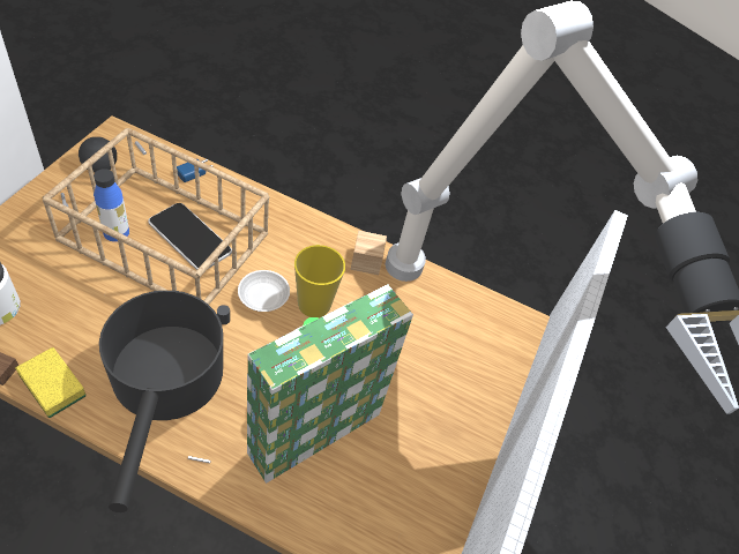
- From the camera's point of view, is the sponge at (51,382) or the box at (322,380) farther away?
- the sponge
- Distance of the surface at (647,364) from the lens?
- approx. 81.5 inches
- please estimate depth for the cup at (318,270)
- approx. 44.9 inches
- The bowl at (263,290) or the surface at (724,483): which one is nearer the camera?
- the bowl at (263,290)
- Measured from the camera, is the surface at (95,282) farther than the surface at (216,154)?
- no
